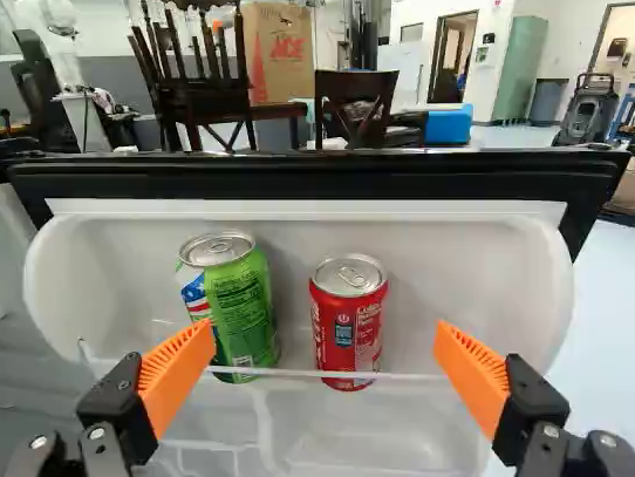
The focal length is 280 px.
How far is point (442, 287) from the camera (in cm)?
23.9
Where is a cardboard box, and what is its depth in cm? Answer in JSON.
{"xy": [280, 53], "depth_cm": 209.0}
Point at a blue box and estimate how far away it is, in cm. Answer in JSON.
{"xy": [450, 124], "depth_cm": 335.0}
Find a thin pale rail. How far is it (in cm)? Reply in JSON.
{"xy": [282, 374], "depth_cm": 21.7}
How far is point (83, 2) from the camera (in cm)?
501.8
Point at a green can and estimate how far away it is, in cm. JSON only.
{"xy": [230, 304], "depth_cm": 19.0}
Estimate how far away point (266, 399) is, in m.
0.26
